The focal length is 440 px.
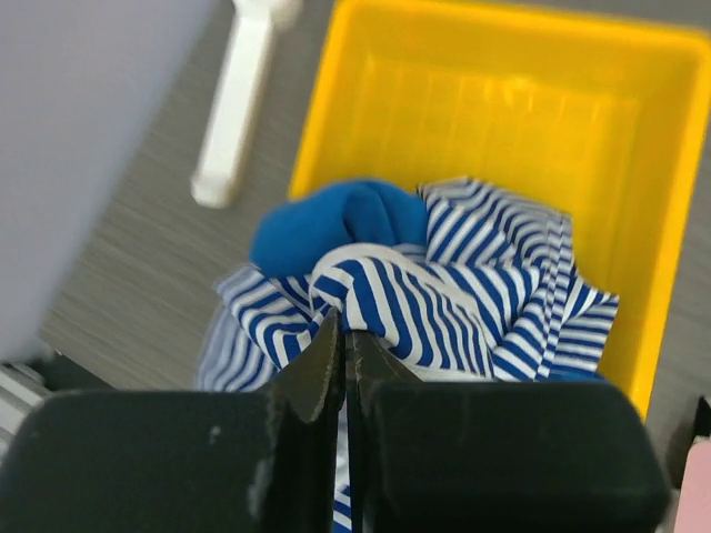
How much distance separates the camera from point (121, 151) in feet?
1.262

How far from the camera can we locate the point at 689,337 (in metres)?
0.312

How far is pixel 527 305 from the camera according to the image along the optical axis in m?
0.236

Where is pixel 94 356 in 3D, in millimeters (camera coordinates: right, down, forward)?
(-223, 75, 369)

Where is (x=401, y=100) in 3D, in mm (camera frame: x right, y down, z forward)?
(36, -136, 351)

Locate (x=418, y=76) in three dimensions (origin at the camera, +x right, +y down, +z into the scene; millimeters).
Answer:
(50, -156, 350)

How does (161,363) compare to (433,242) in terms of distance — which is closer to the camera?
(433,242)

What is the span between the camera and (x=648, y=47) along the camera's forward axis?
0.278m

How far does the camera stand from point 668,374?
31.2cm

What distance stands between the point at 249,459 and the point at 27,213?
39.9 centimetres

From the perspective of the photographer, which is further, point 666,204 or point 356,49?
point 356,49

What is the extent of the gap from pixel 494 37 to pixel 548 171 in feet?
0.345

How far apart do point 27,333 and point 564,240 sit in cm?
45.4

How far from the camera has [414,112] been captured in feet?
1.144

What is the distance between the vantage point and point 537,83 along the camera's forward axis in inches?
13.20

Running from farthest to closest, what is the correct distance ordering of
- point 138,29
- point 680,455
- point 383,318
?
point 138,29, point 680,455, point 383,318

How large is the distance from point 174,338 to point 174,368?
0.025m

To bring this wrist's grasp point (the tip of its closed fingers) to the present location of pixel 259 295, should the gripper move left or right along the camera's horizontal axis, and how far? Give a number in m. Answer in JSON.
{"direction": "left", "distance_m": 0.047}

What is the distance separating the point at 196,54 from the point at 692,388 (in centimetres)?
47.8

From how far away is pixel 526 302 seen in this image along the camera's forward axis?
23.8 centimetres

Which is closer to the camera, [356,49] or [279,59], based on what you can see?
[356,49]

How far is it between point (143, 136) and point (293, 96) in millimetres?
139

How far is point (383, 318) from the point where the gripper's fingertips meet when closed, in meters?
0.021

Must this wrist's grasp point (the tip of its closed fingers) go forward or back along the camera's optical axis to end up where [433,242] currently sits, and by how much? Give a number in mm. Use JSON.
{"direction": "forward", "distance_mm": 97}

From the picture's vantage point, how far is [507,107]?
339 mm

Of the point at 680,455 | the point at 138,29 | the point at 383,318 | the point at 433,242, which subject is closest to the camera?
the point at 383,318

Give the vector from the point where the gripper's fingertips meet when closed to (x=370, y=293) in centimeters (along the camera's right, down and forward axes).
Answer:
(0.9, -0.9, 2.1)
